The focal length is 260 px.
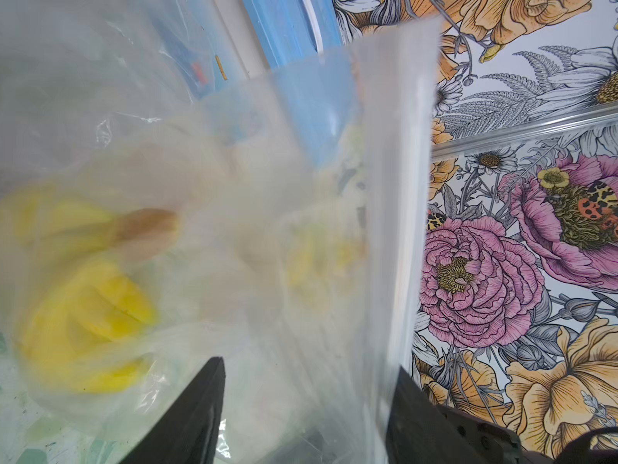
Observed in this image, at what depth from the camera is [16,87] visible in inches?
8.87

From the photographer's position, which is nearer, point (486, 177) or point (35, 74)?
point (35, 74)

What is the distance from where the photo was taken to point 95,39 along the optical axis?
0.281 m

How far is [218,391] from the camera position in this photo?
87 millimetres

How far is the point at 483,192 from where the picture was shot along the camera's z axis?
78.3 centimetres

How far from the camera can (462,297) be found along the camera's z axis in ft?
2.446

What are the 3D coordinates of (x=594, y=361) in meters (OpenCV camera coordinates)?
(0.628, 0.267, 0.593)

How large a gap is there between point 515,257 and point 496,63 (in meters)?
0.456

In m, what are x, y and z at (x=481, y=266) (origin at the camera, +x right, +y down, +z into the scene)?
(0.481, 0.091, 0.741)

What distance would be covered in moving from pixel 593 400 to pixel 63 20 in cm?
107.3

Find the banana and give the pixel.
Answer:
[82, 301]

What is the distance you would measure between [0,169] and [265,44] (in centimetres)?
26.4

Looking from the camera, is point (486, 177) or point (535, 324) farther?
point (486, 177)

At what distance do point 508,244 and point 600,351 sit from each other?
0.267 meters

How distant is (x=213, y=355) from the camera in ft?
0.870

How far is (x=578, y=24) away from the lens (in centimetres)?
50.5

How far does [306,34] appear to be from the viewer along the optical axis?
1.121ft

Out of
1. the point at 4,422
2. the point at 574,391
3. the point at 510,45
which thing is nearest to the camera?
the point at 4,422
